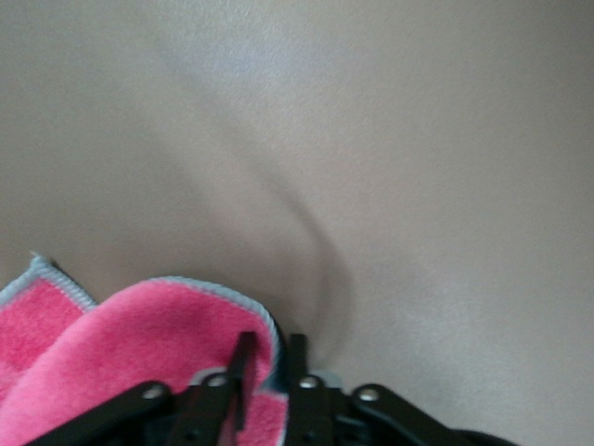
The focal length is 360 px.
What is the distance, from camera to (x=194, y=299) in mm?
144

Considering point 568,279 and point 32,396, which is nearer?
point 32,396

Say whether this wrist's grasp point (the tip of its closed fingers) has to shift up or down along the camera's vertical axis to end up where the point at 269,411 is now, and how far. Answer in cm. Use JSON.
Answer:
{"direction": "down", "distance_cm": 1.8}

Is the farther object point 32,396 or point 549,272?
point 549,272

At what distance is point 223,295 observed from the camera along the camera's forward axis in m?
0.149

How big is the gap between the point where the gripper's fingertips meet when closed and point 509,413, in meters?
0.111

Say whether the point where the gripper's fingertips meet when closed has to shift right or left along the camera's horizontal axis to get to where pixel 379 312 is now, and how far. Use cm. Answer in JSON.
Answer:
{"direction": "right", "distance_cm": 4.6}

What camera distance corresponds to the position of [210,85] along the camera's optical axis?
14.6cm

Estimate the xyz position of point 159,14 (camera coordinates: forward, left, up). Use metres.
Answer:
(0.142, 0.056, 0.084)

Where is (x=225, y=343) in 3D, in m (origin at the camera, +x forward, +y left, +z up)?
(0.147, 0.030, -0.049)

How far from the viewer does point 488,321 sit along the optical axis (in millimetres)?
160

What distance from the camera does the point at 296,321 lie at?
15.8 cm

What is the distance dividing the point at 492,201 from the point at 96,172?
0.552 ft

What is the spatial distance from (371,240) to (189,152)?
0.085m

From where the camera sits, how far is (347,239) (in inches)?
6.07

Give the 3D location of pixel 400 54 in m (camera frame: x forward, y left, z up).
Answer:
(0.146, -0.041, 0.069)

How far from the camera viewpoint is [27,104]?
0.146 metres

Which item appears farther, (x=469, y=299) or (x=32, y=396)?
(x=469, y=299)

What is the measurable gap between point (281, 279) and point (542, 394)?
0.132 metres

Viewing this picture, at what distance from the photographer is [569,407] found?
16.5 cm

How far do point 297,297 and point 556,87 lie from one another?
0.140m

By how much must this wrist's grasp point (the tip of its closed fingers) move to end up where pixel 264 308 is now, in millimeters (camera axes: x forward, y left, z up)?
(-9, 4, 23)

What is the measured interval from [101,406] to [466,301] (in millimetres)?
144

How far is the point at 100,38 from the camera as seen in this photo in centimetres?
14.3

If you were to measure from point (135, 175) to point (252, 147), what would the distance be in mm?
50
